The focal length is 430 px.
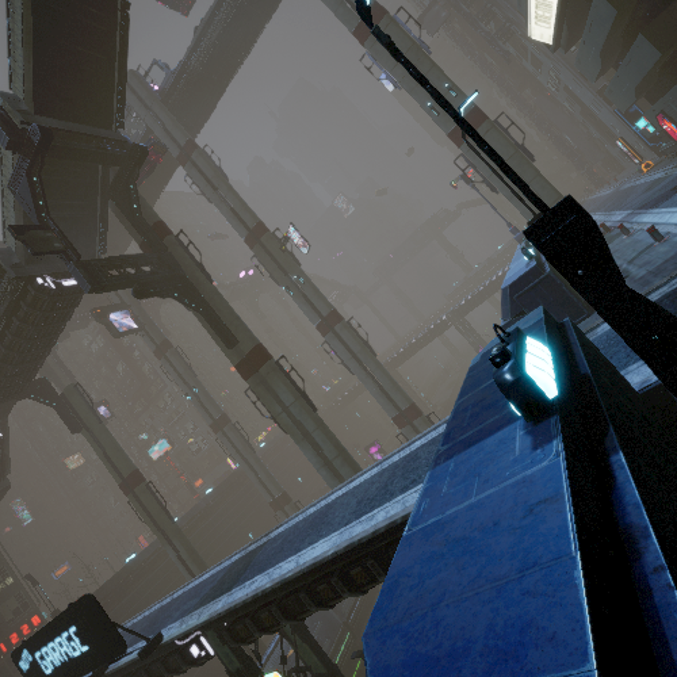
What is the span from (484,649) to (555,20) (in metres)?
35.2

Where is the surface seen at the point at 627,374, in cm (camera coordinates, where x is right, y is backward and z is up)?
(490, -780, -61)

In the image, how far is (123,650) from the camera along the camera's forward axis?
12.2 metres

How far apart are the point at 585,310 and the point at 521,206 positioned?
16183 millimetres

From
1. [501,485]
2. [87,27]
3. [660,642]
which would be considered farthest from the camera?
[87,27]

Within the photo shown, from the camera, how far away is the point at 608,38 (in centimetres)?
2575

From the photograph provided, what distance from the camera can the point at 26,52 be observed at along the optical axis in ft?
56.6

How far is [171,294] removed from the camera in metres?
21.9

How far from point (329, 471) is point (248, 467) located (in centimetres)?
1913

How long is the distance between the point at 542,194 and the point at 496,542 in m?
27.6

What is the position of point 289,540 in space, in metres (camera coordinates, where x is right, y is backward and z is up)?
(-1.64, -13.97, -6.54)

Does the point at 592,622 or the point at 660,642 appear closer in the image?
the point at 592,622

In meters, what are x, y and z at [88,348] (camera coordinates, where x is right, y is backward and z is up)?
(-43.12, -71.55, -1.76)

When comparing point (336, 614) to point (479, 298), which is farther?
point (479, 298)

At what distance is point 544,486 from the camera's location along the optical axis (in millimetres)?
2329

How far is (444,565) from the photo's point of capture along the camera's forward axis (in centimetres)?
233

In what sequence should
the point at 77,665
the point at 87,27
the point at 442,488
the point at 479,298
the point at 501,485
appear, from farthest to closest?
the point at 479,298 → the point at 87,27 → the point at 77,665 → the point at 442,488 → the point at 501,485

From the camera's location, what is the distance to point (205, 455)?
72489 millimetres

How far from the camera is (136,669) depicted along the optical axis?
17.3 meters

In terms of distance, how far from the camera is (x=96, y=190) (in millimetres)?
22952

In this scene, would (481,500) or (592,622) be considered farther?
(481,500)

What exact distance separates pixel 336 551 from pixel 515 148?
80.4 ft

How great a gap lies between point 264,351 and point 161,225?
9.20 m
